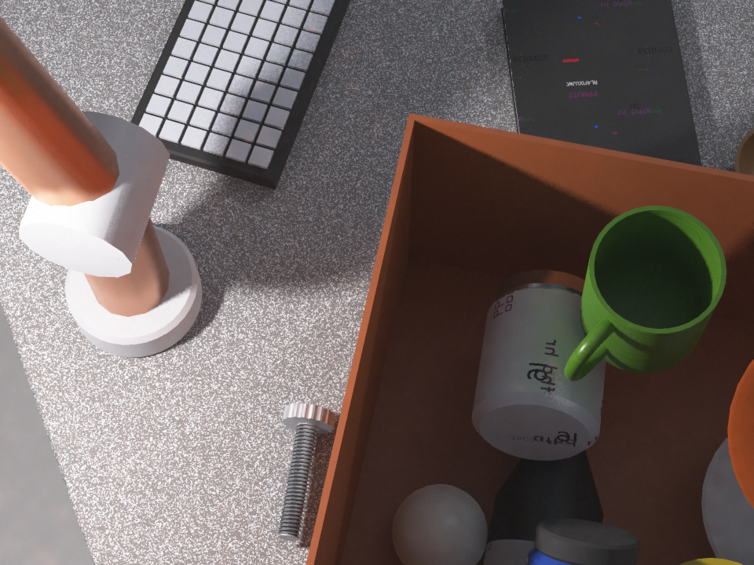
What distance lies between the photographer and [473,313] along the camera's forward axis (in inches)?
42.63

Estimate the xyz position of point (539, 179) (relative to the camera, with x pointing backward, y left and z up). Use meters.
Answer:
(-0.939, -0.108, 0.069)

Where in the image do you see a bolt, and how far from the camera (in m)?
[301,461], 1.014 m

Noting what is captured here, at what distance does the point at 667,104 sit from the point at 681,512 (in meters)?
0.335

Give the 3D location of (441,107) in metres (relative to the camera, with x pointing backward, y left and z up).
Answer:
(-1.158, -0.053, 0.144)

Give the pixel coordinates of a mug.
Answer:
[648,289]

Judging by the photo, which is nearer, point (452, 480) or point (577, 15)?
point (452, 480)

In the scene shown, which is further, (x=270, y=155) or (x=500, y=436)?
(x=270, y=155)

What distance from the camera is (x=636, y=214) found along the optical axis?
0.867 m

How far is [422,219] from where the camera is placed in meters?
1.032

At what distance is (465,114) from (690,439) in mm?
320

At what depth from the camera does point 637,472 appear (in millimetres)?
1033

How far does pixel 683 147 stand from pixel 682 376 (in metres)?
0.192

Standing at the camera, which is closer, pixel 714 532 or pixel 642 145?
pixel 714 532

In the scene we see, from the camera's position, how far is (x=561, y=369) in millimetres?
914

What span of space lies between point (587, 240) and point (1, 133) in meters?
0.421

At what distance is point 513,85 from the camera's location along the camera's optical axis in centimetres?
115.2

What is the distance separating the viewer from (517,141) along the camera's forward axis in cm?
89.9

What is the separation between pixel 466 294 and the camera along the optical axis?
108.9 centimetres
